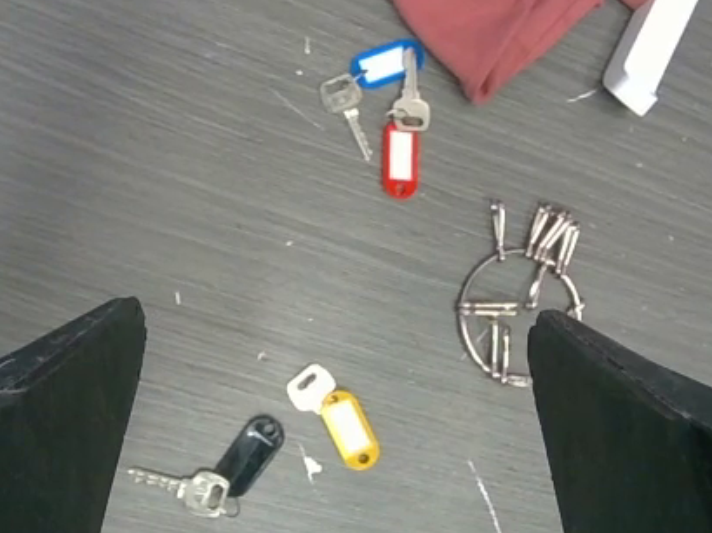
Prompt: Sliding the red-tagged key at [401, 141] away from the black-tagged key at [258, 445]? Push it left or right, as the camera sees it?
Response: right

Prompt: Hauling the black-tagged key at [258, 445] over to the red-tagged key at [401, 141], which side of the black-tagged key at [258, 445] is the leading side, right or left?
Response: right

